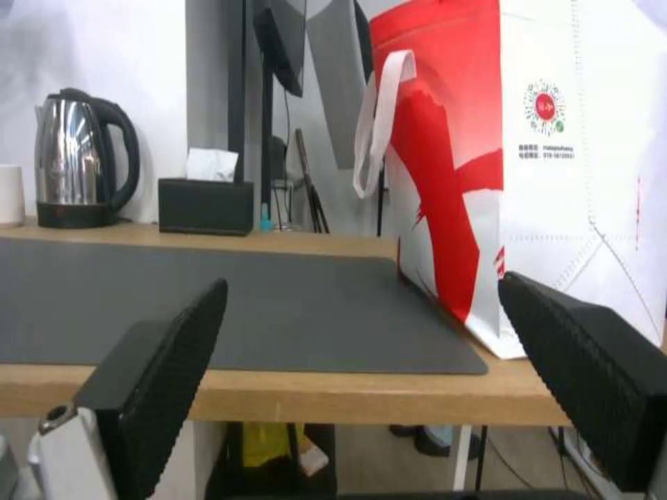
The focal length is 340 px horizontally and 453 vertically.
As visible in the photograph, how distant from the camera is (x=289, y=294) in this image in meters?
0.47

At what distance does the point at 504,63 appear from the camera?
324 mm

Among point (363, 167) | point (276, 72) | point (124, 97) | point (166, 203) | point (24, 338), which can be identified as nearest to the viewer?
point (24, 338)

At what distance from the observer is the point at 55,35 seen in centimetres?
82.8

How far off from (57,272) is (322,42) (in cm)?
165.6

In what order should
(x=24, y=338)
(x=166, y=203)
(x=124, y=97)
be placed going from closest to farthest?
1. (x=24, y=338)
2. (x=166, y=203)
3. (x=124, y=97)

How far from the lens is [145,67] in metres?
0.85

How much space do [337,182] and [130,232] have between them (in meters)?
2.50

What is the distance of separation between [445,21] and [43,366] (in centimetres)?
43.1

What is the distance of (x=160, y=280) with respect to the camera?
488mm

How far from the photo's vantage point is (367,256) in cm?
71.4

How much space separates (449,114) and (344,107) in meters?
1.60

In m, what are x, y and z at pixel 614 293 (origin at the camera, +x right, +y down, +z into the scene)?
(0.283, 0.033, 0.344)

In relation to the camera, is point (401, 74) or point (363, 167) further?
point (363, 167)

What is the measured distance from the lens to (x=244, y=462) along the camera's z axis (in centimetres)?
123.6

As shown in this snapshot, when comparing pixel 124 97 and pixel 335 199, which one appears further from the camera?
pixel 335 199

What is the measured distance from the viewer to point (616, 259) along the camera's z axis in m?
0.34

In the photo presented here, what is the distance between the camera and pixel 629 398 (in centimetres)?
7.4

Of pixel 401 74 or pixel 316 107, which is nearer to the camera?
pixel 401 74

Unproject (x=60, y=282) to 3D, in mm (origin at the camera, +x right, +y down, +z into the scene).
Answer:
(-375, 33, 457)

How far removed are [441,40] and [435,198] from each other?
12.0cm

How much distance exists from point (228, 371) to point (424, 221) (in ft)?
0.79

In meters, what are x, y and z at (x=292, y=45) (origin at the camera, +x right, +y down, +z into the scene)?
(-0.158, -0.552, 1.216)
